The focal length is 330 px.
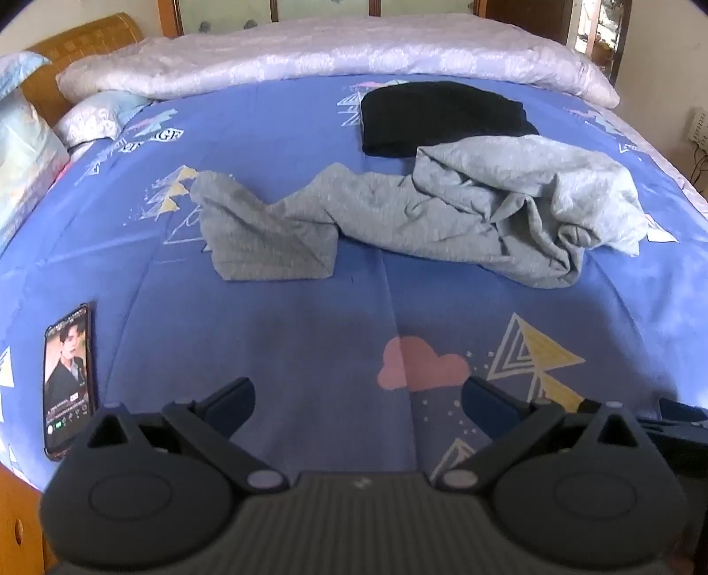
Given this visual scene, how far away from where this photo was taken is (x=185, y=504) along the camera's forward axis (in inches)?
1.84

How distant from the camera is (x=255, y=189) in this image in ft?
1.217

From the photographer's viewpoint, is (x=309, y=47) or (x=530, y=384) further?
(x=309, y=47)

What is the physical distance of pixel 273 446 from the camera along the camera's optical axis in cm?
19.1

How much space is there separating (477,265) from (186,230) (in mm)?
309

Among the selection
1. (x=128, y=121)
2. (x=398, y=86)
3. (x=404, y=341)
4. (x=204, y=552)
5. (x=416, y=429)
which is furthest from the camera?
(x=128, y=121)

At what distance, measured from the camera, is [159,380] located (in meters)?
0.218

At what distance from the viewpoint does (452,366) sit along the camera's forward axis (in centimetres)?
22.3

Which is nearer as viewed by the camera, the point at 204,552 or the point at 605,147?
the point at 204,552

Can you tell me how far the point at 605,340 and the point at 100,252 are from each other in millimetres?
548

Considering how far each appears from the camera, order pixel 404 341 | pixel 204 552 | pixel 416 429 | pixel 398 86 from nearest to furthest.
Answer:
pixel 204 552 → pixel 416 429 → pixel 404 341 → pixel 398 86

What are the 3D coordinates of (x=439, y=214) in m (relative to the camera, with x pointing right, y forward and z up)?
(0.071, 0.297, 0.086)

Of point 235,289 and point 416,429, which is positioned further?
point 235,289

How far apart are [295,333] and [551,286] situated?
0.224 m

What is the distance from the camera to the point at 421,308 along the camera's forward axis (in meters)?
0.256

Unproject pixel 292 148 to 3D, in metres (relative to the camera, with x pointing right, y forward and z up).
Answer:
(-0.103, 0.433, 0.228)

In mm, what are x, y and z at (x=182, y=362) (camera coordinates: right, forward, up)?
(-141, 229, -43)

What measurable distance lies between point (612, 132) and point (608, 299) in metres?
0.636

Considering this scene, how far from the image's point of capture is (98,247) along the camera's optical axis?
318mm

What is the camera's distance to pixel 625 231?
241 millimetres

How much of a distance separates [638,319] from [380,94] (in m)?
0.497

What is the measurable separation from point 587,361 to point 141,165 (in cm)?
67.2

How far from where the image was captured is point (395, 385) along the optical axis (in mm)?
216
